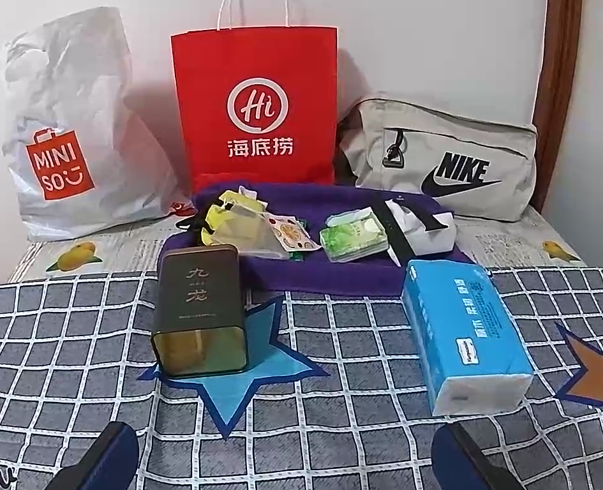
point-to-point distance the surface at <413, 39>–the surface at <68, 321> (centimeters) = 70.6
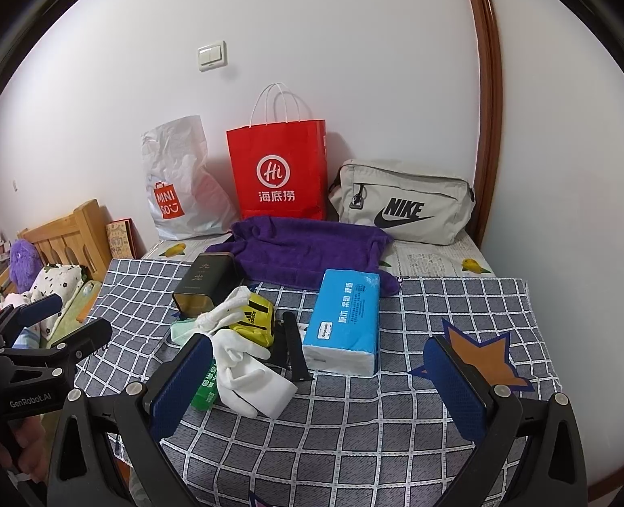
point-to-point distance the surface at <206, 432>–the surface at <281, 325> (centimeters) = 20.2
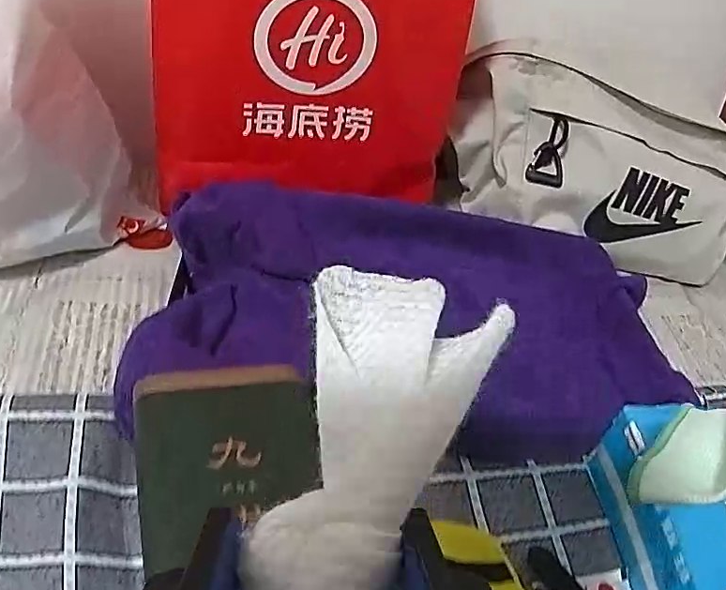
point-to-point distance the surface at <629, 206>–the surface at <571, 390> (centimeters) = 21.4
